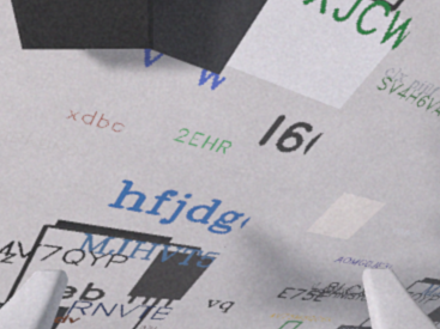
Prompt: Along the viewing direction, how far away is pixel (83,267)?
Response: Approx. 0.208 m.

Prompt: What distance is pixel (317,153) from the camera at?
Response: Approx. 0.183 m.

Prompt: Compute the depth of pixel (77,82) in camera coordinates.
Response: Approx. 0.144 m.

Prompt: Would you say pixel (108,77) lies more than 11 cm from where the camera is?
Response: Yes.

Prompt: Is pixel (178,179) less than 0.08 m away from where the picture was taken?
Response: No.

